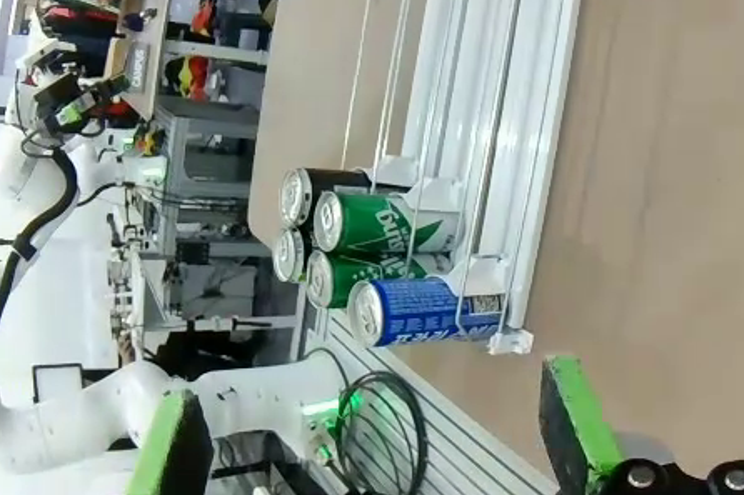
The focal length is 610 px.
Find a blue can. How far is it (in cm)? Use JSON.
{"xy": [391, 312], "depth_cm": 44.8}
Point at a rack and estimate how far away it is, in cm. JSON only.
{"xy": [491, 70], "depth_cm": 55.2}
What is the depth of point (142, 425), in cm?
82.0
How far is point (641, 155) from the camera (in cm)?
42.6
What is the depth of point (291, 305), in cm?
315.3
